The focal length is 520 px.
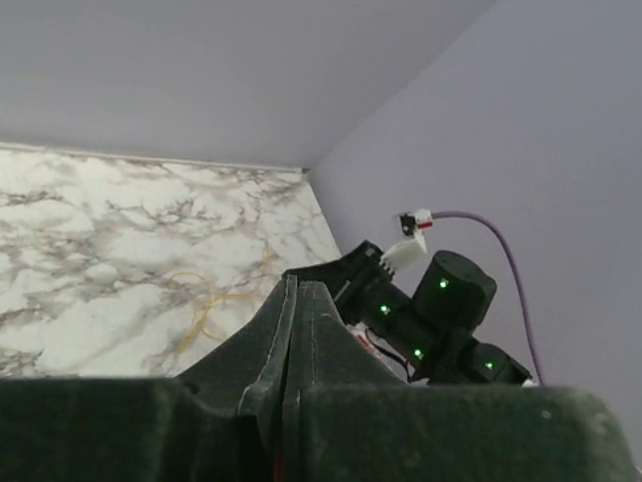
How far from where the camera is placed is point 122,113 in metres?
0.746

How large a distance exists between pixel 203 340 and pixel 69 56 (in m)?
0.411

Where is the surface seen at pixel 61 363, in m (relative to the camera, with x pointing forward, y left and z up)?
(0.607, 0.303, -0.142)

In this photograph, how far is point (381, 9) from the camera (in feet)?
2.509

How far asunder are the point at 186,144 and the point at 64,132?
0.655 feet

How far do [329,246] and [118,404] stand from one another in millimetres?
1024

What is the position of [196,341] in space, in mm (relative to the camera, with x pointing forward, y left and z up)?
(743, 176, -143)

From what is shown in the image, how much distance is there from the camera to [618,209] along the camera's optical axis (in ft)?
2.482

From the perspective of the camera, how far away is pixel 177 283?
2.524 feet

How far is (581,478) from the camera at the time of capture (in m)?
0.031

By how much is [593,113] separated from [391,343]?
0.496 meters

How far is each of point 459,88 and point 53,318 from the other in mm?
735

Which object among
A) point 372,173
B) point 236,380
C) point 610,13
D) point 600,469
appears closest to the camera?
point 600,469

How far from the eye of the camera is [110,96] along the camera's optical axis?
2.316ft

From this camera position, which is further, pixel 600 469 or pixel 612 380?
pixel 612 380

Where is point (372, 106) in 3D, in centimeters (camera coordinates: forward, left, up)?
(101.4, -10.0, 26.3)

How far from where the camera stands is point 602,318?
78.4 cm

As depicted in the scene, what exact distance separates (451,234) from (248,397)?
913mm

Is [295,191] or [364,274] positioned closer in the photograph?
[364,274]

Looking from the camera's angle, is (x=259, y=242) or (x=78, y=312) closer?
(x=78, y=312)

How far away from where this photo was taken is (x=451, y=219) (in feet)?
3.106

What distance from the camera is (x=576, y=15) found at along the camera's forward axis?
774 millimetres

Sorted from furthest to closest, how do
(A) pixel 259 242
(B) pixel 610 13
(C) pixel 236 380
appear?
(A) pixel 259 242
(B) pixel 610 13
(C) pixel 236 380
